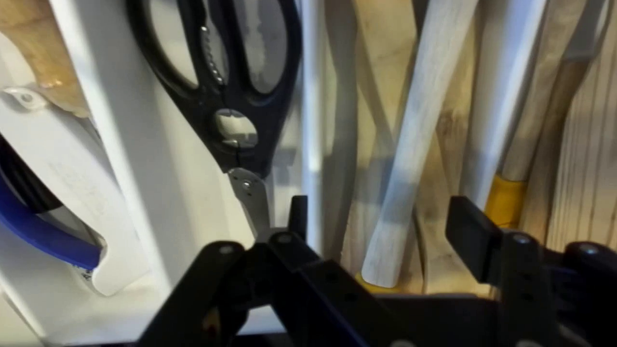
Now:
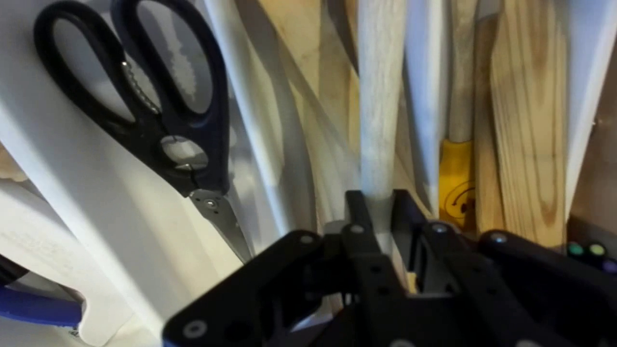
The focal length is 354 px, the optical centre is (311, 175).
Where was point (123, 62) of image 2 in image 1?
[203, 27]
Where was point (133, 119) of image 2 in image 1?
[196, 85]
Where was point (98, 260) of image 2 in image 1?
[129, 212]
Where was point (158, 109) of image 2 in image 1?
[223, 80]
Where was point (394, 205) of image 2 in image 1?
moved
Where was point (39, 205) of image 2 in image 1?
[90, 144]
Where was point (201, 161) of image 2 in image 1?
[250, 140]
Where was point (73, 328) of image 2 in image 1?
[87, 271]
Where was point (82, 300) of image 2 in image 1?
[102, 247]
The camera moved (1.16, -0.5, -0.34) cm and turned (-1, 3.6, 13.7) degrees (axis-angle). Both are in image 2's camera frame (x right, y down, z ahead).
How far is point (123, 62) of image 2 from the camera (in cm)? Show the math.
In image 1: (203, 27)
Lens distortion: small
Without the rotation = (203, 27) rotated by (1, -3.6, -13.7) degrees = (143, 50)
Disparity in x = 143 − 123 = 20 px
Pixels from centre = 143 − 311 = -168 px
Depth = (focal length × move right − pixels from centre × move ahead) ÷ disparity = (354 × 1.16 − (-168) × (-0.34)) ÷ 20 = (410.64 − 57.12) ÷ 20 = 353.52 ÷ 20 = 17.7 cm
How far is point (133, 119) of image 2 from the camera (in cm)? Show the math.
In image 1: (196, 85)
Lens distortion: small
Without the rotation = (196, 85) rotated by (1, -3.6, -13.7) degrees = (151, 110)
Disparity in x = 151 − 133 = 18 px
Pixels from centre = 151 − 311 = -160 px
Depth = (focal length × move right − pixels from centre × move ahead) ÷ disparity = (354 × 1.16 − (-160) × (-0.34)) ÷ 18 = (410.64 − 54.4) ÷ 18 = 356.24 ÷ 18 = 19.8 cm
